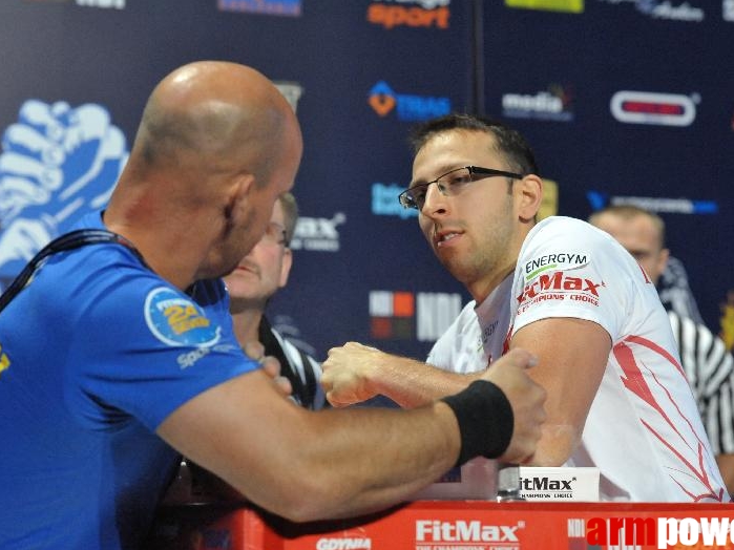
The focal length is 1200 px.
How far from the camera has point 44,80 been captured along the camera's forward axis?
4.04 metres

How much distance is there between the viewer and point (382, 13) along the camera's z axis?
14.3ft

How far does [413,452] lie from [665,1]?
3.73 meters

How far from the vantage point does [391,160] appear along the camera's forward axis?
429cm

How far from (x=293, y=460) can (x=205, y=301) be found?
0.57 metres

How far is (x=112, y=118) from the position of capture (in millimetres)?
4074

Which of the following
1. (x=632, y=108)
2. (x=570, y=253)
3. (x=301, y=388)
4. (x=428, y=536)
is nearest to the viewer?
(x=428, y=536)

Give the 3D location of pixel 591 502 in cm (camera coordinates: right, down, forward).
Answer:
(27, 27, 144)

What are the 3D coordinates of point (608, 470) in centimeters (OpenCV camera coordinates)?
(42, 34, 209)

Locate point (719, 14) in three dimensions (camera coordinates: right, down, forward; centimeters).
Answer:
(140, -104, 473)

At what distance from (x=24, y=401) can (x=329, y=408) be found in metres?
0.37

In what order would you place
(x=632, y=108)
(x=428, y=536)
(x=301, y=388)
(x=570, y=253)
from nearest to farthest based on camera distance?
(x=428, y=536), (x=570, y=253), (x=301, y=388), (x=632, y=108)

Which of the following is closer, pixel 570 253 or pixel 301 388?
pixel 570 253

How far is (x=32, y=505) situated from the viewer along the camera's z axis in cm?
147

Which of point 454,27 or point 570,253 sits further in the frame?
point 454,27

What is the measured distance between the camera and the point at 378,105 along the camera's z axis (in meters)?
4.33

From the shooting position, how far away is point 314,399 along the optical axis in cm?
389

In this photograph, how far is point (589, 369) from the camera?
2046mm

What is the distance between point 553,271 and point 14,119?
241 cm

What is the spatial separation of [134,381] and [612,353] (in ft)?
3.73

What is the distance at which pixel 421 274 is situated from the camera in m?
4.29

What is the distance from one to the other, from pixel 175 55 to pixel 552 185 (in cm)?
146

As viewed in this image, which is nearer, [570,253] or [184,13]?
[570,253]
